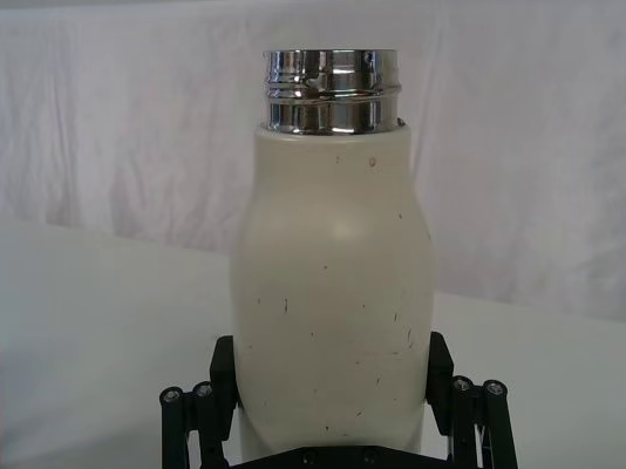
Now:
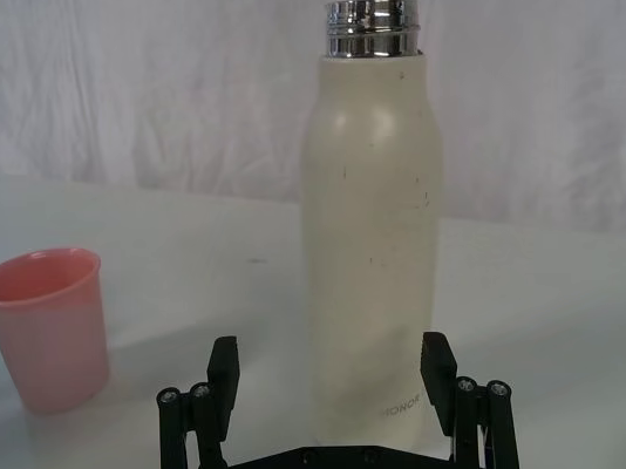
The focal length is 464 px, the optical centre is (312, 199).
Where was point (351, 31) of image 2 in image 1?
[298, 94]
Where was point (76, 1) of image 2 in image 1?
[64, 34]
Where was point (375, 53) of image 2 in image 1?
[334, 129]
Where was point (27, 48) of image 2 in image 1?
[10, 80]
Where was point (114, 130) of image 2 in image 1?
[92, 170]
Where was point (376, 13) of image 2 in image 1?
[336, 70]
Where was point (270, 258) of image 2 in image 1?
hidden
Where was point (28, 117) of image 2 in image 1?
[5, 151]
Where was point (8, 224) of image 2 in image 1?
out of view
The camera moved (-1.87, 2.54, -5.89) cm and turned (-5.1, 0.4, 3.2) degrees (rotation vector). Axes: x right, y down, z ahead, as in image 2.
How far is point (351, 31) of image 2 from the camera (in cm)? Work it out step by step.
Same point in image 1: (298, 94)
Lens distortion: small
With the camera's turn undone = (298, 94) rotated by (5.1, -0.4, -3.2) degrees = (287, 51)
Parallax in x = 287 - 351 = -64 px
Pixels from centre = 287 - 312 = -25 px
Depth = (focal length * move right - pixels from centre * move ahead) / parallax = (464 * (-1.87) - (-25) * (-5.89)) / (-64) = (-867.68 - 147.25) / (-64) = -1014.93 / (-64) = 15.9 cm
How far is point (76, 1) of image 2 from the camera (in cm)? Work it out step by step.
Same point in image 1: (64, 34)
Lens distortion: small
With the camera's turn undone = (64, 34) rotated by (5.1, -0.4, -3.2) degrees = (41, 0)
Parallax in x = 41 - 76 = -35 px
Pixels from centre = 41 - 312 = -271 px
Depth = (focal length * move right - pixels from centre * move ahead) / parallax = (464 * (-1.87) - (-271) * (-5.89)) / (-35) = (-867.68 - 1596.19) / (-35) = -2463.87 / (-35) = 70.4 cm
